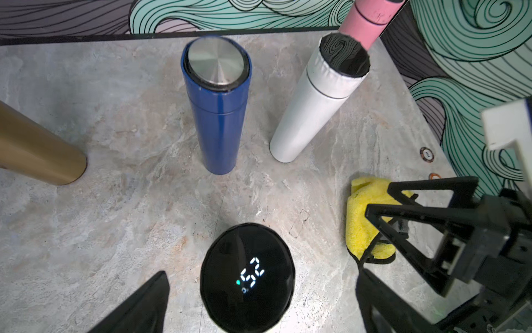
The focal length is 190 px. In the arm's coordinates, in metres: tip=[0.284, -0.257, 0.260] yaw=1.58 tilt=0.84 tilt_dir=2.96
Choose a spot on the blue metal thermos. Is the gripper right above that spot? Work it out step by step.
Blue metal thermos: pixel (218, 115)
Where the gripper would land: (233, 253)
Error right in the picture ≈ -0.033 m
Error up in the picture ≈ 0.126 m
Picture right, in the arm's axes = (cos(yaw), sin(yaw)) = (cos(1.58), sin(1.58)) = (-0.009, 1.000)
Picture up, in the arm's axes = (-sin(yaw), cos(yaw)) = (-1.000, -0.009)
Move = error right × picture right + error up × picture up = -0.033 × (-0.009, 1.000) + 0.126 × (-1.000, -0.009) = (-0.126, -0.034) m
New position = tip + move = (0.284, -0.257) + (-0.126, -0.034) = (0.158, -0.291) m
Length of the move = √((-0.126)² + (-0.034)²) = 0.131 m
Lined up (within 0.02 m)? 0.131 ≥ 0.02, so no
